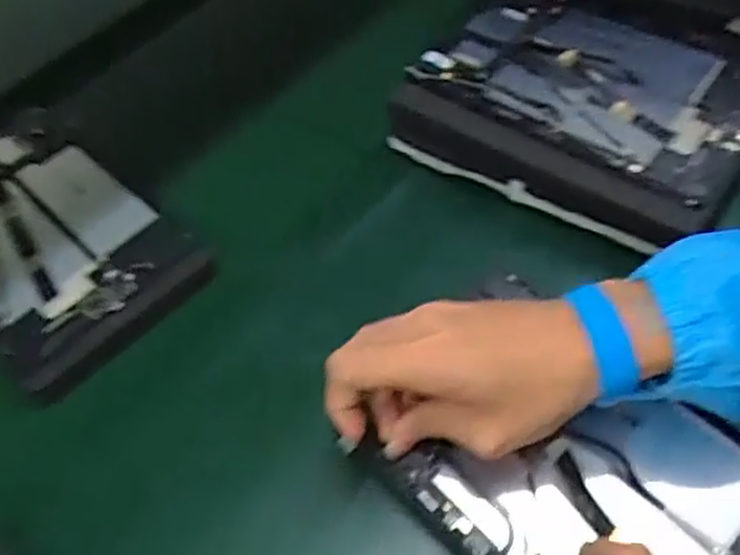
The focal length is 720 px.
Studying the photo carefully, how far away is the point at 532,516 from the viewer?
427 mm

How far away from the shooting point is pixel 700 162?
0.488m

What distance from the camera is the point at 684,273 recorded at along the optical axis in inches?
14.86

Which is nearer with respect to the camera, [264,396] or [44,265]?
[264,396]

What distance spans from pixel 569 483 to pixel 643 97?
292 millimetres

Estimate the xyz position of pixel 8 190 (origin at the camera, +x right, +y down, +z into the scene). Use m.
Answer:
(-0.290, -0.070, 0.576)

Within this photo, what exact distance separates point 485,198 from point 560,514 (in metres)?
0.238

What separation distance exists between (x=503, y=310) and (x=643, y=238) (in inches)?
6.62

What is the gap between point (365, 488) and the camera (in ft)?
1.432

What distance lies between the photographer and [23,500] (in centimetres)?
42.4

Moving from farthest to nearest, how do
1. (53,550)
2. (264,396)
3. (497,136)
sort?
(497,136), (264,396), (53,550)

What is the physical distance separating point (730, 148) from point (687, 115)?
0.039 meters

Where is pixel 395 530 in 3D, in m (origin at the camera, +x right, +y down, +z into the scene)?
(0.014, 0.145, 0.423)

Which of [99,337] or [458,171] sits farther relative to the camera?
[458,171]

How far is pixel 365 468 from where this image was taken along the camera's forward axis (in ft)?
1.448

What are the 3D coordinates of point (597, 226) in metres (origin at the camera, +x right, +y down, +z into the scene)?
(0.162, -0.036, 0.517)

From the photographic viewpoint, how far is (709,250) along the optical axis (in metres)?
0.383

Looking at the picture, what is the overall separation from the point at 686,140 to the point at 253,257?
0.313m

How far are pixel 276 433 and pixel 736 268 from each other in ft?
0.905

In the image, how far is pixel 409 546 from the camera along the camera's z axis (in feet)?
1.367

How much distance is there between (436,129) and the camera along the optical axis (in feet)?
1.801

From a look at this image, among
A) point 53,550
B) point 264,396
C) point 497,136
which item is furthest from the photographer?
point 497,136
